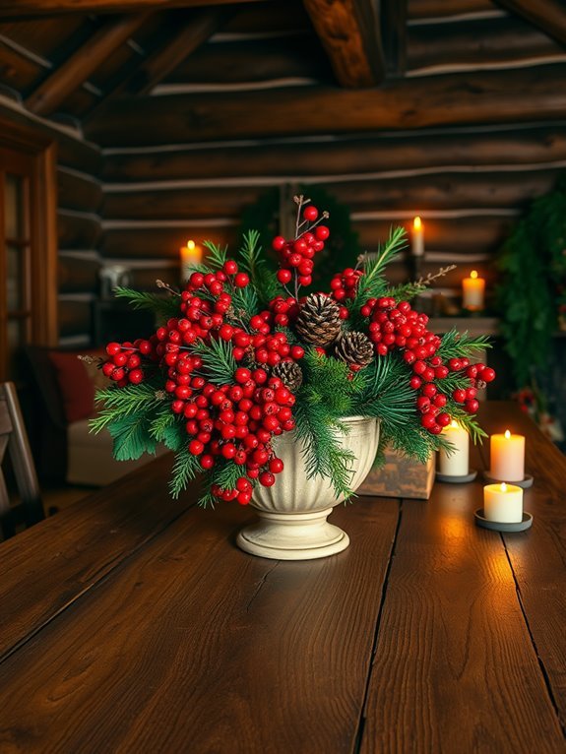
[INFO] the brown pinecone located at (319,320) - width (feet): 0.2
[INFO] max dimension of the candle tray holder located at (503,524) (feet): 0.3
[INFO] distance from the wooden crate located at (400,477) to the brown pinecone located at (319,320) (feet): 1.8
